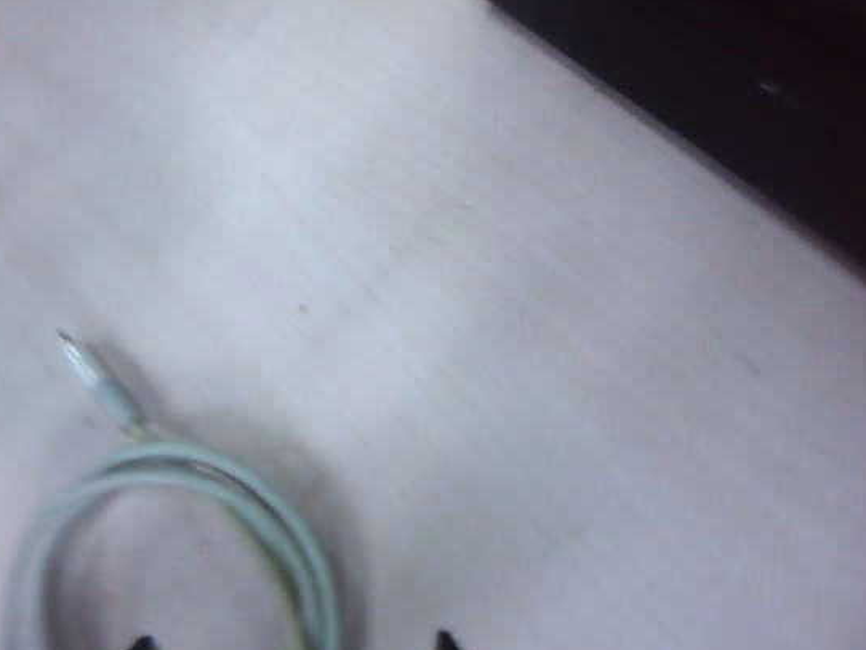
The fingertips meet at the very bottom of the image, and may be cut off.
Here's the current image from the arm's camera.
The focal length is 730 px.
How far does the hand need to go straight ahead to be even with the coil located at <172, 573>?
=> Around 0.056m forward.
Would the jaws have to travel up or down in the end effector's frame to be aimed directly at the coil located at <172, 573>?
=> It's down in the gripper's frame.
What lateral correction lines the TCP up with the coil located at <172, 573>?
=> Estimate: 0.039m left.
